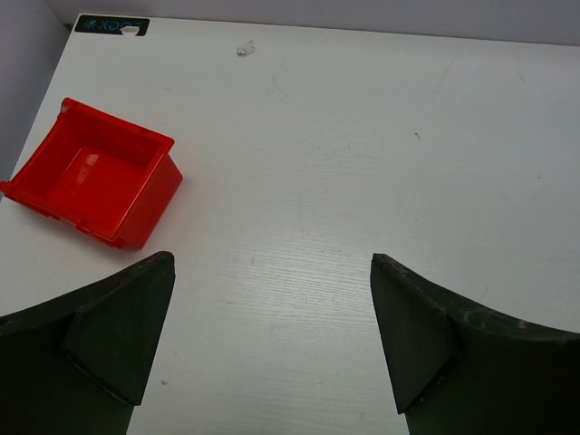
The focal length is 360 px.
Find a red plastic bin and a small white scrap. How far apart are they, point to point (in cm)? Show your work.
Red plastic bin: at (101, 174), depth ≈ 44.1 cm
Small white scrap: at (248, 47), depth ≈ 50.6 cm
Offset across the image ≈ 26.0 cm
Depth offset = 50.6 − 44.1 = 6.5 cm
Total distance = √(offset across the image² + depth offset²) = √(26.0² + 6.5²) = 26.8 cm
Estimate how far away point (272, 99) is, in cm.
47.4
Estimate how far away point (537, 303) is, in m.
0.373
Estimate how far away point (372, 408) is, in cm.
34.4
